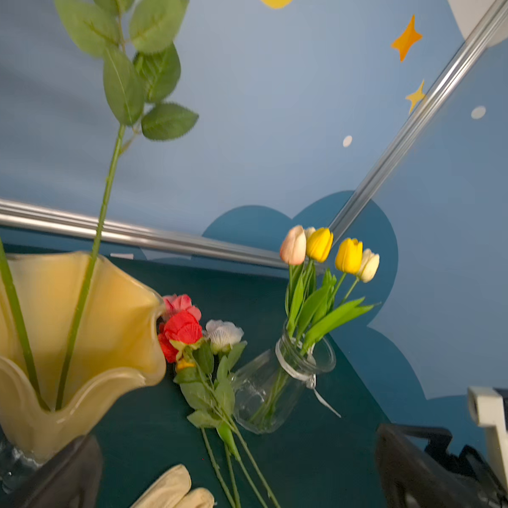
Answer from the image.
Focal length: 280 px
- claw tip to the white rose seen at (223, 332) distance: 421 millimeters
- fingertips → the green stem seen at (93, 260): 205 millimeters
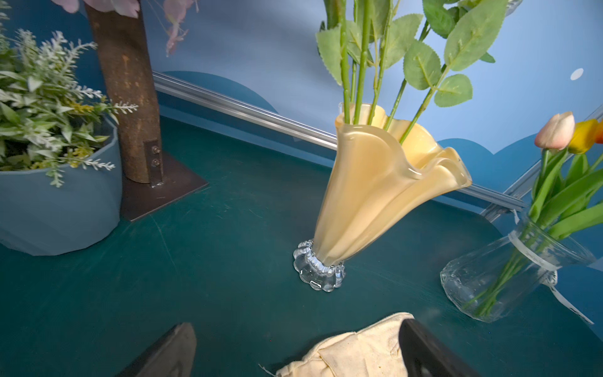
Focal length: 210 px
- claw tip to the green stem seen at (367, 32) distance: 235 millimeters
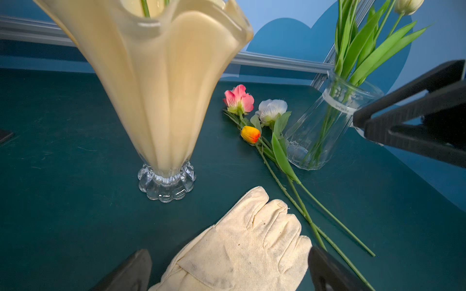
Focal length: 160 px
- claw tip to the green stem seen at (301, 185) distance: 275 millimeters
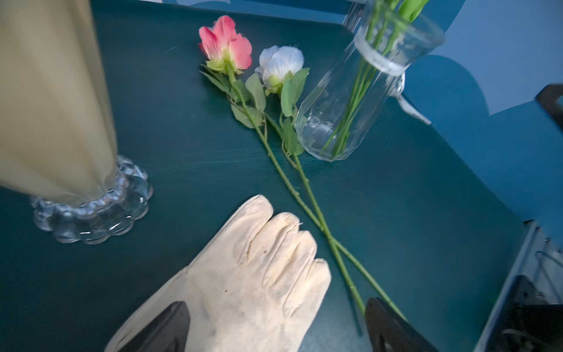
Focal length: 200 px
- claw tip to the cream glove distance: 116 millimeters
